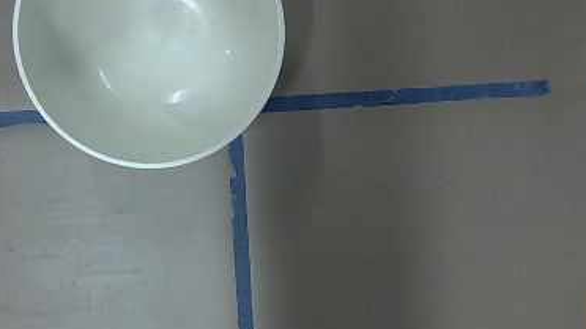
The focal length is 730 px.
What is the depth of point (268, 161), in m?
0.48
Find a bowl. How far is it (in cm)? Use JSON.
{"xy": [148, 14], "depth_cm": 46.7}
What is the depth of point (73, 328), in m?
0.48
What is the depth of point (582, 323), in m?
0.48
